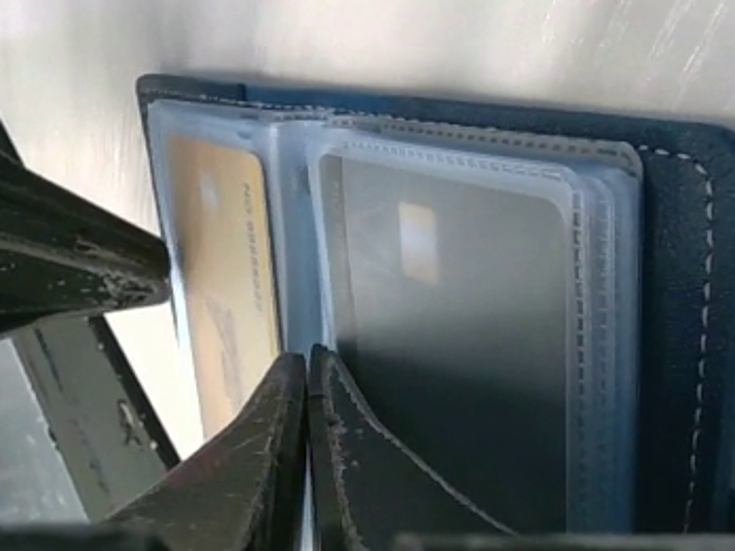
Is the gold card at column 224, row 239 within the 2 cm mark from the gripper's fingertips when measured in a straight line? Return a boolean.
false
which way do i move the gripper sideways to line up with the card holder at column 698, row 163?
right
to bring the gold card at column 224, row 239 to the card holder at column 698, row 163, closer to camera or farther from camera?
closer
